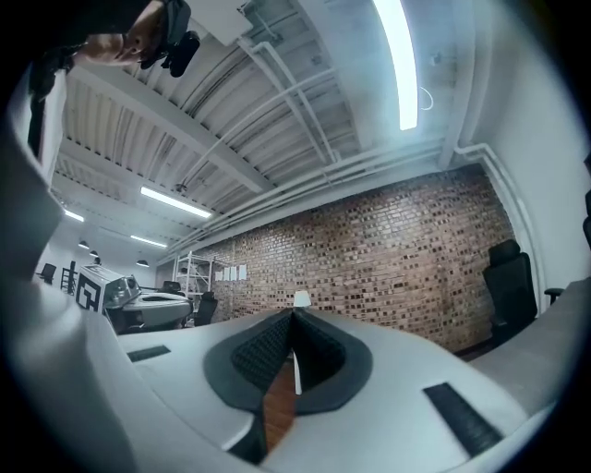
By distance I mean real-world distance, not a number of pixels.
[INFO] range point (x=255, y=258) to point (x=268, y=270): 0.4 metres
[INFO] distance from point (x=199, y=310) to point (x=253, y=134): 2.9 metres
[INFO] point (x=381, y=236) compared to point (x=268, y=270), nearer: point (x=381, y=236)
[INFO] point (x=253, y=134) z distance from camera: 1.5 metres
[INFO] point (x=381, y=236) distance from point (x=329, y=229): 0.7 metres
[INFO] point (x=244, y=275) distance from lens: 2.5 metres
